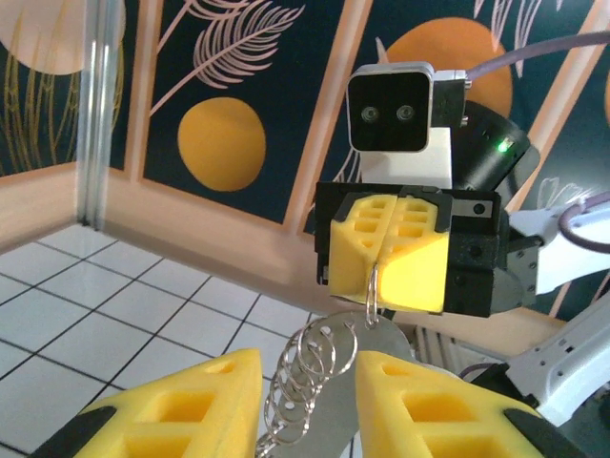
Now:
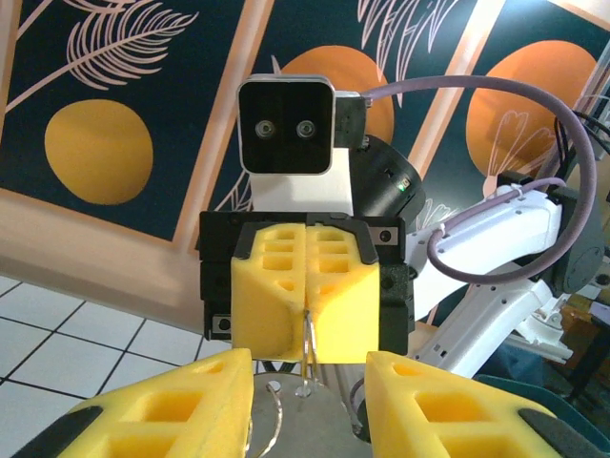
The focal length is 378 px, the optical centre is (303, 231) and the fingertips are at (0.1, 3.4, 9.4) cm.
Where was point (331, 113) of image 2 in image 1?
[428, 98]
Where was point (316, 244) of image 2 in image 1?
[402, 213]
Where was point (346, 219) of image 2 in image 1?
[436, 193]
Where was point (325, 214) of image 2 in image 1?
[418, 187]
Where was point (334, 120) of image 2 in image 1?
[431, 104]
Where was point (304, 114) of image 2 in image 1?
[404, 99]
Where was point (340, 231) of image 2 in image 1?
[426, 203]
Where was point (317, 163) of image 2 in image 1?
[415, 142]
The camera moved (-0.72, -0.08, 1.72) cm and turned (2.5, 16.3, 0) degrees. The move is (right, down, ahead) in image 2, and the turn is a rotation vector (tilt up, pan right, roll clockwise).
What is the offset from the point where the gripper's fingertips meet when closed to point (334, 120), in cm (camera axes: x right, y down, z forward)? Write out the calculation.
Same point in image 1: (431, 104)
Lens distortion: small, but the parallax is too slight for a reliable depth
Depth ≈ 16.7 cm
Right of the camera = (x - centre x) · depth / focal length = (334 - 303) · 16.7 / 378 = 1.4 cm
Down from the camera = (y - centre y) · depth / focal length = (120 - 231) · 16.7 / 378 = -4.9 cm
From the fingertips = (right, down, depth) - fingertips = (1.4, -4.9, 16.7) - (0.1, 3.4, 9.4) = (1.3, -8.3, 7.3) cm
Between the fingers? no
